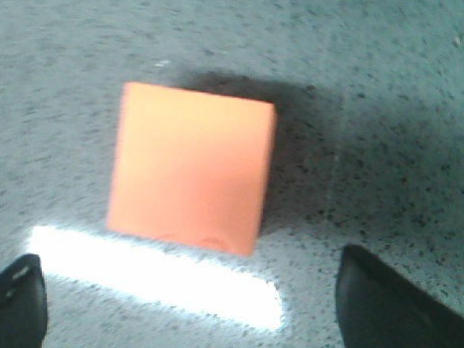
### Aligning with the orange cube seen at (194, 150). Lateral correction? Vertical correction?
left 2 mm, then up 6 mm

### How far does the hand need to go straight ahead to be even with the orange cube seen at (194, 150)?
79 mm

